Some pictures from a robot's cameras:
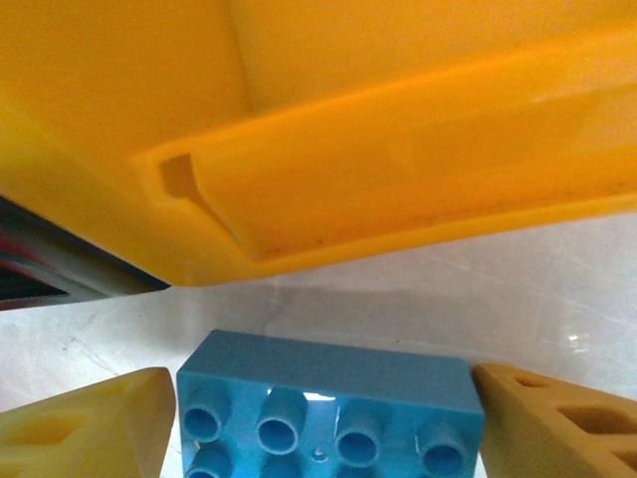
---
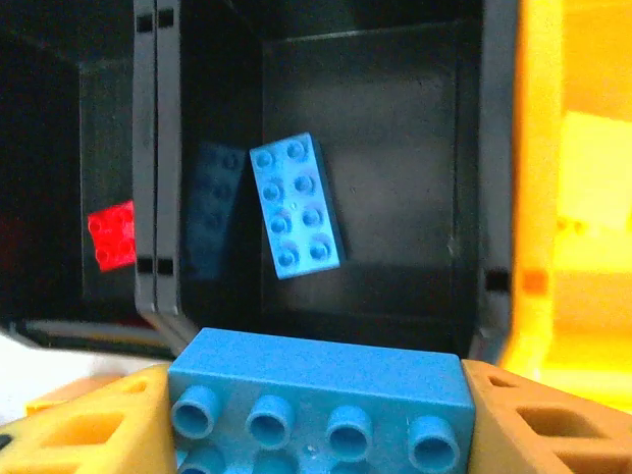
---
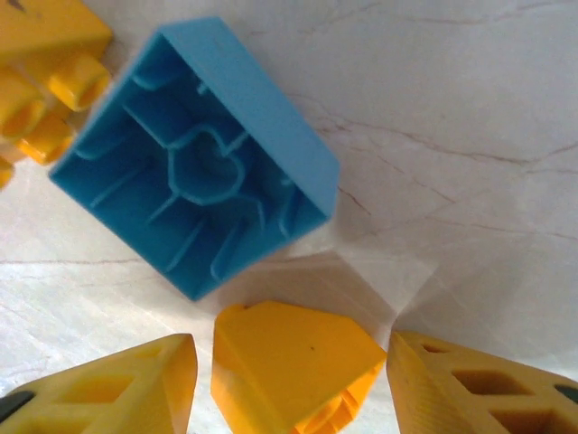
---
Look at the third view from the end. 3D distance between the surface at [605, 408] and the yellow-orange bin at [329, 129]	7.2 cm.
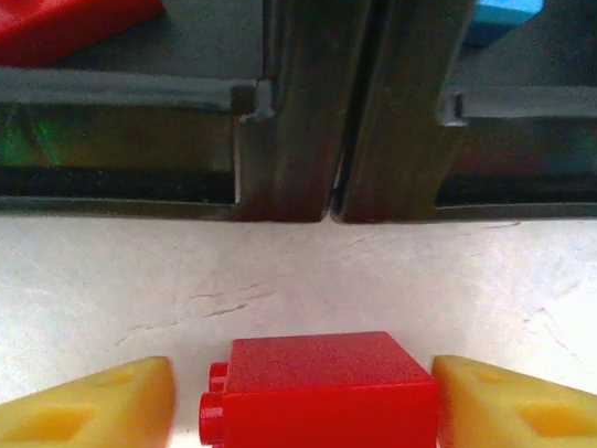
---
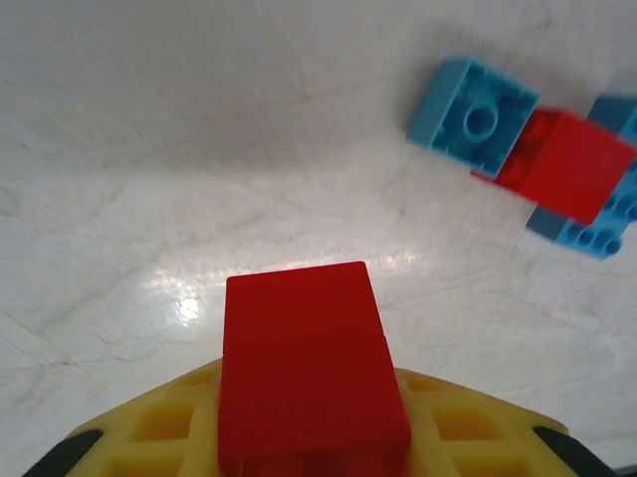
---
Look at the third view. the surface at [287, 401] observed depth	7.0 cm.
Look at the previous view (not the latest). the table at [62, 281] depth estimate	10.1 cm.
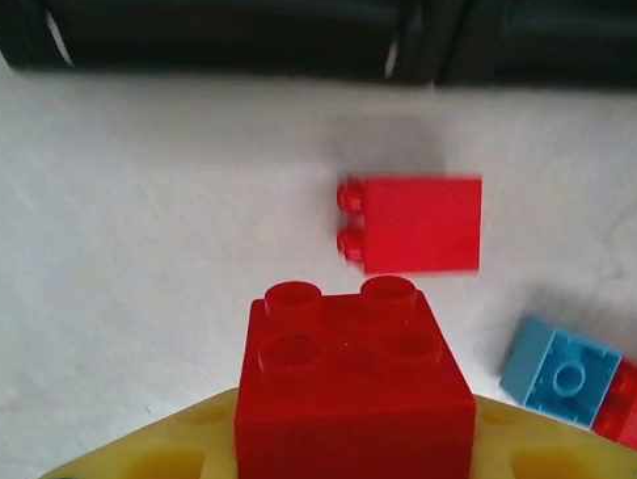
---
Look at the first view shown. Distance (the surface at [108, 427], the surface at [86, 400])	1.2 cm.
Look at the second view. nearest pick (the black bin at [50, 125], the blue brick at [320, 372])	The blue brick.
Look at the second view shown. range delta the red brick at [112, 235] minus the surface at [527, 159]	10.4 cm.
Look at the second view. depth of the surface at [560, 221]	15.9 cm.
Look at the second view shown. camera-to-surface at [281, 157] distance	19.1 cm.
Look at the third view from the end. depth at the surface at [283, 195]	6.9 cm.
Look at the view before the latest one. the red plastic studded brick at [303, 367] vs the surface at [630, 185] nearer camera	The red plastic studded brick at [303, 367].
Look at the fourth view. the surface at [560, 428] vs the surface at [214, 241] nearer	The surface at [560, 428].
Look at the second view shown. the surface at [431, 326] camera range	19.4 cm.
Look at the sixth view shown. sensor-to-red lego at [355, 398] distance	6.6 cm.
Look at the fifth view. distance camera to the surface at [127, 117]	13.3 cm.
